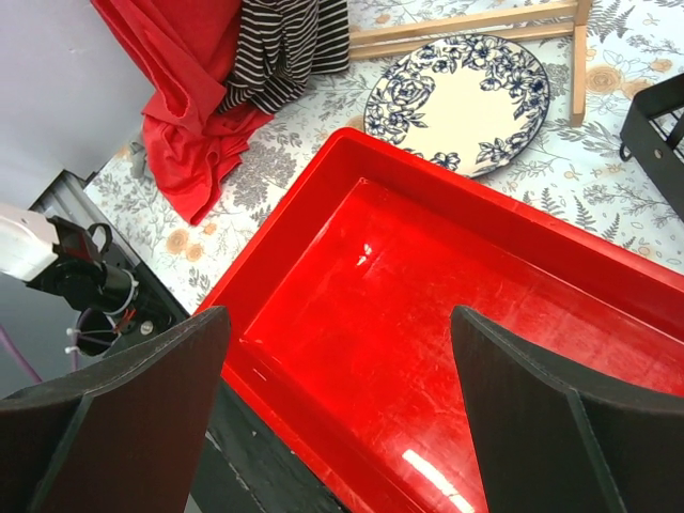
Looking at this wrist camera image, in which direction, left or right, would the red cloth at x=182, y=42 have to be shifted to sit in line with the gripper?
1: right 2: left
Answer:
1
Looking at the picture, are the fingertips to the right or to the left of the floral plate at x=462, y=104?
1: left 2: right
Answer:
1
